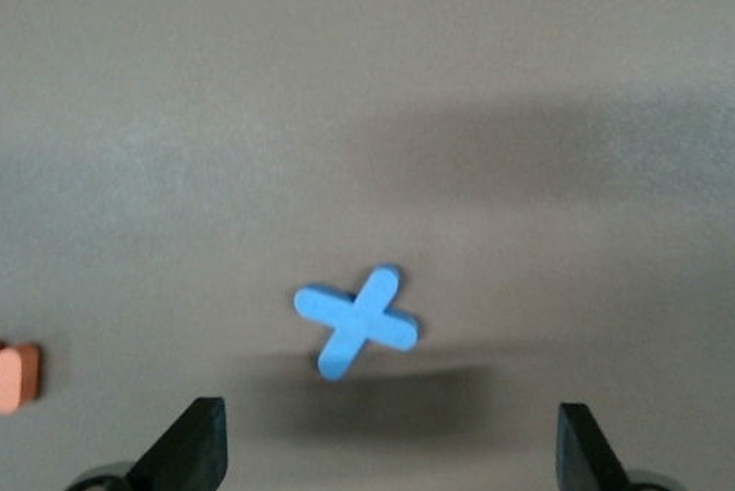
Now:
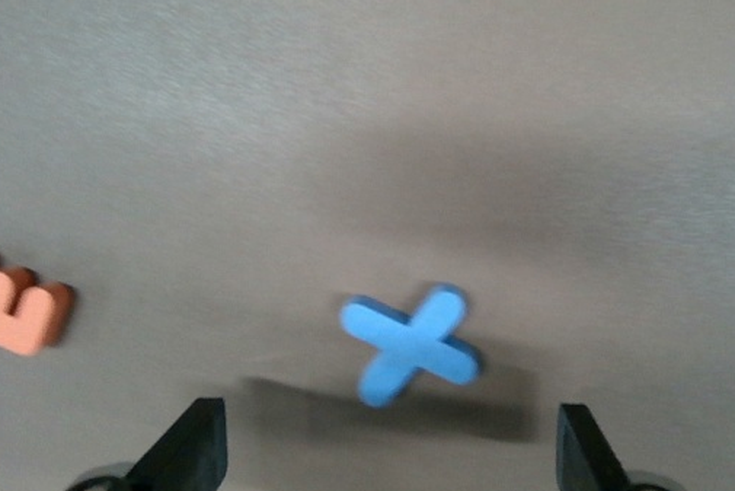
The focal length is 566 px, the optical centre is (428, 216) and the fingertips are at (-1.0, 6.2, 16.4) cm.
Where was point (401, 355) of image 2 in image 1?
[350, 331]
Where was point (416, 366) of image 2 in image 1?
[364, 338]
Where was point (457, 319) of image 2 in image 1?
[397, 292]
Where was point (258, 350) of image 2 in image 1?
[220, 355]
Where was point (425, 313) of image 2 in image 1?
[368, 291]
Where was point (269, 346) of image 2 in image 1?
[230, 347]
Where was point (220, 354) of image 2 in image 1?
[185, 366]
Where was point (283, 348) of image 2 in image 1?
[243, 346]
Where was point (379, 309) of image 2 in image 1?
[327, 292]
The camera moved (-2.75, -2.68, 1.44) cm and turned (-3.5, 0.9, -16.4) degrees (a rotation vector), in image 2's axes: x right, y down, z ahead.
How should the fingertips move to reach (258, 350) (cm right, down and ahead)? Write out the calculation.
Match in image 1: (220, 355)
Lens distortion: small
With the camera's turn undone = (220, 355) rotated by (3.5, -0.9, 16.4) degrees = (186, 255)
Parallax in y = 255 − 350 = -95 px
Pixels from centre = 255 − 216 = 39 px
Depth = (focal length × move down − pixels from centre × move ahead) / parallax = (566 × (-2.68) − 39 × 1.44) / (-95) = (-1516.88 − 56.16) / (-95) = -1573.04 / (-95) = 16.6 cm
Right of the camera = (x − centre x) × depth / focal length = (258 − 428) × 16.6 / 566 = -5.0 cm
Down from the camera = (y − centre y) × depth / focal length = (350 − 216) × 16.6 / 566 = 3.9 cm
Offset = (right, down, depth) − fingertips = (-5.0, 3.9, 16.6) − (-1.0, 6.2, 16.4) = (-4.0, -2.3, 0.2) cm
Between the fingers? no
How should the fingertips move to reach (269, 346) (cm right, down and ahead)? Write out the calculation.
Match in image 1: (230, 347)
Lens distortion: small
With the camera's turn undone = (230, 347) rotated by (3.5, -0.9, 16.4) degrees = (198, 250)
Parallax in y = 250 − 346 = -96 px
Pixels from centre = 250 − 216 = 34 px
Depth = (focal length × move down − pixels from centre × move ahead) / parallax = (566 × (-2.68) − 34 × 1.44) / (-96) = (-1516.88 − 48.96) / (-96) = -1565.84 / (-96) = 16.3 cm
Right of the camera = (x − centre x) × depth / focal length = (269 − 428) × 16.3 / 566 = -4.6 cm
Down from the camera = (y − centre y) × depth / focal length = (346 − 216) × 16.3 / 566 = 3.7 cm
Offset = (right, down, depth) − fingertips = (-4.6, 3.7, 16.3) − (-1.0, 6.2, 16.4) = (-3.6, -2.5, -0.1) cm
Between the fingers? no
